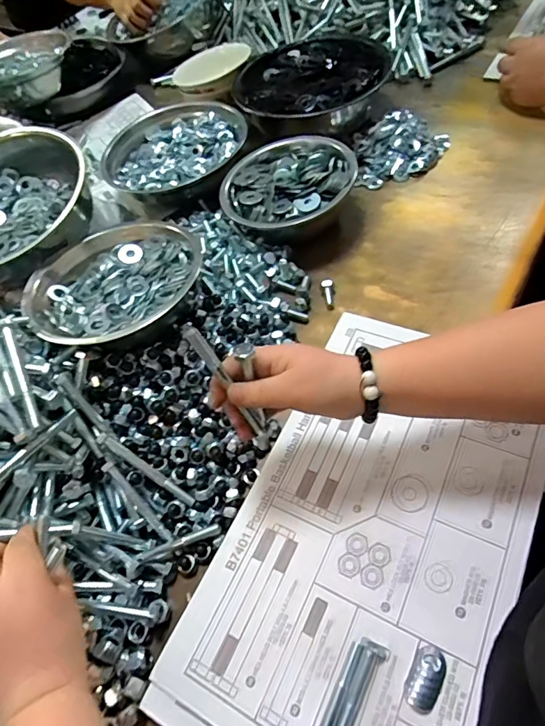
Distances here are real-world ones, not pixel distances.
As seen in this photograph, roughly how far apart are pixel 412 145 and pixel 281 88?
0.743ft

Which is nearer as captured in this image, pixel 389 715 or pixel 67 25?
pixel 389 715

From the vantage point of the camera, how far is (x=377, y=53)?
2.353 feet

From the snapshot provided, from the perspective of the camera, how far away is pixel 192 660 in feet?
1.166

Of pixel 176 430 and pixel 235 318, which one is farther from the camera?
pixel 235 318

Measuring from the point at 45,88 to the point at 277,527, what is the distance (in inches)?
34.92

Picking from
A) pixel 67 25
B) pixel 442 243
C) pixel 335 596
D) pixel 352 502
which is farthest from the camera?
pixel 67 25

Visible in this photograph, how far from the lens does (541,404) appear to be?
318mm

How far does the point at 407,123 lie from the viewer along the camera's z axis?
70.6cm

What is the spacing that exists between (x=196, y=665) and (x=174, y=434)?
19.3 centimetres

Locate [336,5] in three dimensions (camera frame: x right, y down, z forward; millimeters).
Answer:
(114, -630, 812)

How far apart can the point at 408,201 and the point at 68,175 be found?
453 millimetres

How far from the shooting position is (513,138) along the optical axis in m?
0.667

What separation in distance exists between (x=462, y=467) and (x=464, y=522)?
4.8 cm

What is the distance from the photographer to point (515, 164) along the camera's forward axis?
0.630m

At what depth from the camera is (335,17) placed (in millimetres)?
823

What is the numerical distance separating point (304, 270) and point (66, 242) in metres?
0.294

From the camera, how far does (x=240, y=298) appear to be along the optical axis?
0.541 metres

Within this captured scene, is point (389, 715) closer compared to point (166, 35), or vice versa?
point (389, 715)

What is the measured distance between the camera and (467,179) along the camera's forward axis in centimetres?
63.1

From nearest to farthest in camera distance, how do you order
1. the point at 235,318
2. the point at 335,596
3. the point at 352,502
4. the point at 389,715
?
the point at 389,715
the point at 335,596
the point at 352,502
the point at 235,318

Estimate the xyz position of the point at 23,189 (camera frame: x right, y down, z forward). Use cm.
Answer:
(-32.3, -22.6, 59.8)

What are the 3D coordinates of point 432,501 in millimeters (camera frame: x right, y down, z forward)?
(136, 118, 392)
